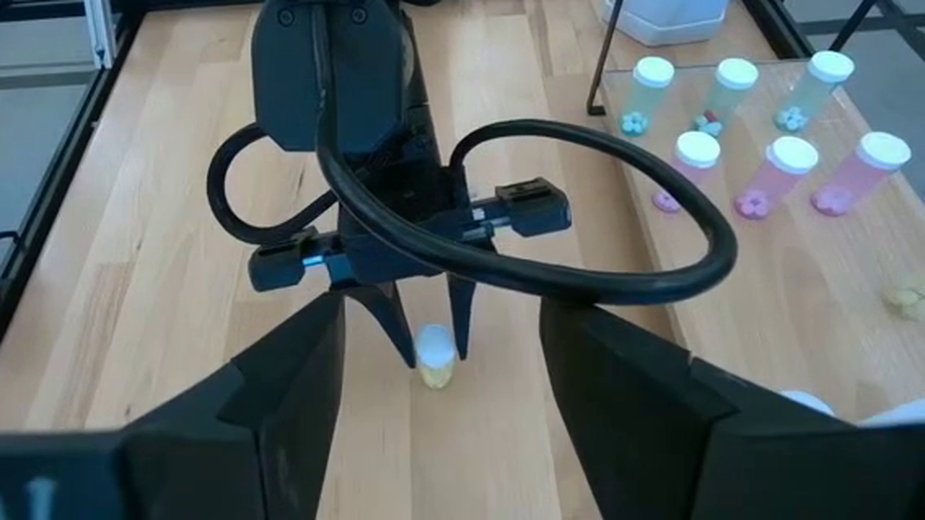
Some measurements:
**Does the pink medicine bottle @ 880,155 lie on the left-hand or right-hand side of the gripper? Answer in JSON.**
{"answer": "right"}

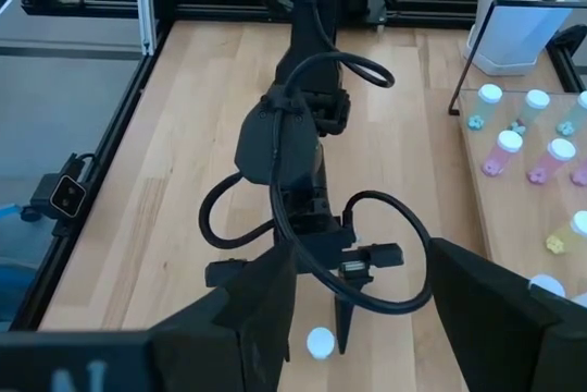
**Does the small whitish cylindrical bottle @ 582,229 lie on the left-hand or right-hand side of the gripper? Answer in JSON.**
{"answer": "right"}

